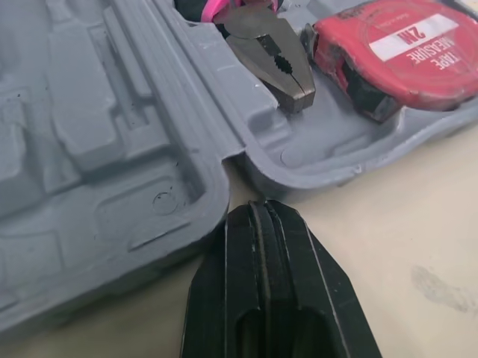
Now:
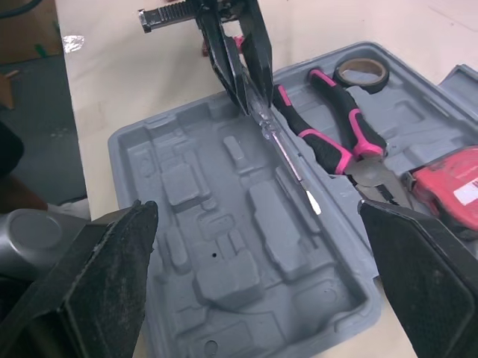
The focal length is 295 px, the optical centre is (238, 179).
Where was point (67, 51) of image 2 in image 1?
out of view
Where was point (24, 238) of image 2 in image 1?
out of view
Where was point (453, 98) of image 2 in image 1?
out of view
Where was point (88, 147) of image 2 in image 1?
out of view
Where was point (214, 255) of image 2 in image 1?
out of view
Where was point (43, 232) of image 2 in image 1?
out of view
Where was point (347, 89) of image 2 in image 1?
out of view
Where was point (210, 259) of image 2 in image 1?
out of view
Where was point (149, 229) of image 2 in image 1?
on the gripper
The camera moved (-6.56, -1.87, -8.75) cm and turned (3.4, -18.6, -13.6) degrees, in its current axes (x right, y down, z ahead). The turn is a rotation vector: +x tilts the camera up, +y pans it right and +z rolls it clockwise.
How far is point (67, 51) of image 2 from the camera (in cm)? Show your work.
In image 1: out of view, so can't triangulate
Depth ~ 36.8 cm
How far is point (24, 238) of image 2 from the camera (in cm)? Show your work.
In image 1: out of view, so can't triangulate
Depth ~ 30.8 cm
